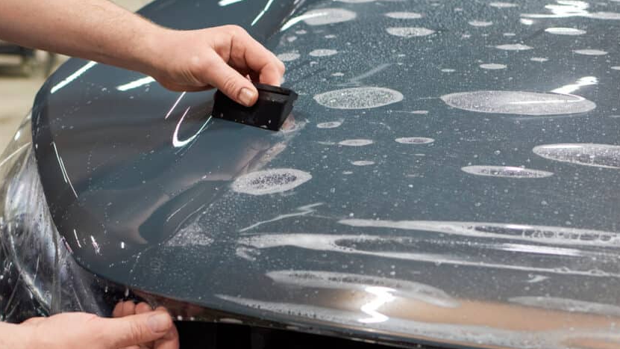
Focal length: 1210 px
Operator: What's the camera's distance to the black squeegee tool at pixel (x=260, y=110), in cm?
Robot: 132.1
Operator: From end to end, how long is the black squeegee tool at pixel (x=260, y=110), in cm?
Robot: 9.0
